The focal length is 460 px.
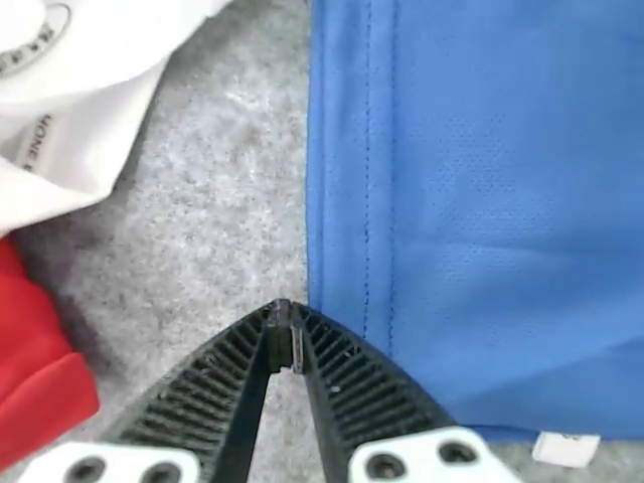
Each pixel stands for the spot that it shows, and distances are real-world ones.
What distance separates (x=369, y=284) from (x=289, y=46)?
0.225 feet

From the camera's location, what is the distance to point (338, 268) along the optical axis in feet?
0.409

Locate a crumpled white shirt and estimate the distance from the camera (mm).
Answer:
[92, 91], 113 mm

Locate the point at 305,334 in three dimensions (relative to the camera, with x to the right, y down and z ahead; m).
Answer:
(-0.001, 0.023, 0.108)

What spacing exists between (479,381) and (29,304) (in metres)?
0.119

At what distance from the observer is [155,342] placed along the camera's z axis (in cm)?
13.6

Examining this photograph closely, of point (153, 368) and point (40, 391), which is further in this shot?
point (153, 368)

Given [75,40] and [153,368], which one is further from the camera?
[153,368]

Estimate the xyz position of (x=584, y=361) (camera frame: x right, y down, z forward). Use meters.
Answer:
(0.073, 0.033, 0.124)

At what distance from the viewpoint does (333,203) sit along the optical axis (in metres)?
0.125

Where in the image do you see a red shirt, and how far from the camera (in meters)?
(35,382), 0.106 meters

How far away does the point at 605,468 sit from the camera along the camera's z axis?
13.0cm

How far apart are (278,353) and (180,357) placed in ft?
0.127

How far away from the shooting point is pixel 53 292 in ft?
0.449

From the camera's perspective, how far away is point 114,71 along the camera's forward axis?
0.369 feet

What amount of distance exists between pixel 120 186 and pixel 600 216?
0.133 meters

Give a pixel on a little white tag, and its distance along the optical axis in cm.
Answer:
[564, 447], 12.8 cm

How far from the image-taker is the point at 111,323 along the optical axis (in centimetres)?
13.6

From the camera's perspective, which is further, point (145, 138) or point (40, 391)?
point (145, 138)

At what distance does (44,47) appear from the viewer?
4.25 inches
